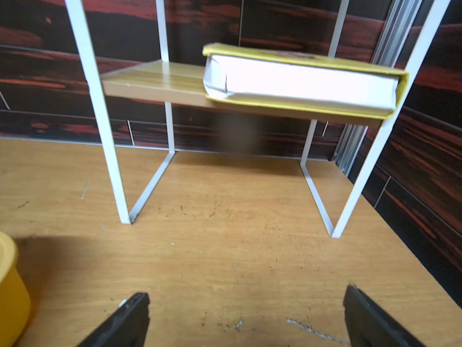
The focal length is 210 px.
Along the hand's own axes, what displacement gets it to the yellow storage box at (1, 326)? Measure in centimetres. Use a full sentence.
The TCP reaches the yellow storage box at (1, 326) after a tool-frame translation of 16.5 centimetres left, 5.6 centimetres down and 2.2 centimetres forward.
